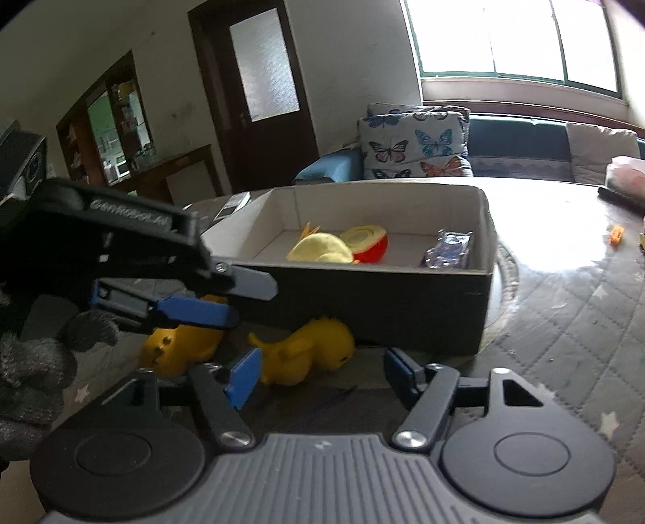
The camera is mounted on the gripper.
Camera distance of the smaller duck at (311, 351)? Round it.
0.2 metres
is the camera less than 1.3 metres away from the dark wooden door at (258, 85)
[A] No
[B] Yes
A
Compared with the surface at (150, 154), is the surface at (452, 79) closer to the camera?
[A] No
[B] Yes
B
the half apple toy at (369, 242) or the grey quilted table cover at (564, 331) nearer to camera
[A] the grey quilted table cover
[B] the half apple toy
A
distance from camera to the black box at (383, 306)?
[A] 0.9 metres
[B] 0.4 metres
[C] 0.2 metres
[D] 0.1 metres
C
